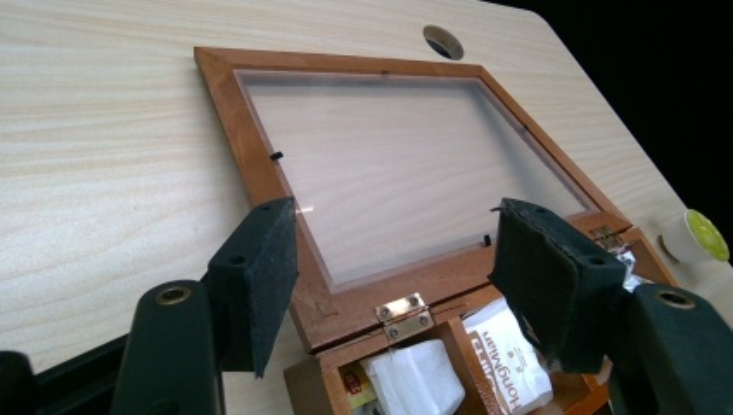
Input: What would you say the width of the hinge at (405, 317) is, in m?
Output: Approx. 0.015 m.
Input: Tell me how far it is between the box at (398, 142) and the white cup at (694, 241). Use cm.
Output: Approx. 29.7 cm.
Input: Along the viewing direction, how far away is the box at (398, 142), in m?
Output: Approx. 0.282 m.
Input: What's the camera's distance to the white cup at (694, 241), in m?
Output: Approx. 0.343 m.
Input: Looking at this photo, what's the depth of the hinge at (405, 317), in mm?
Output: Approx. 156 mm.
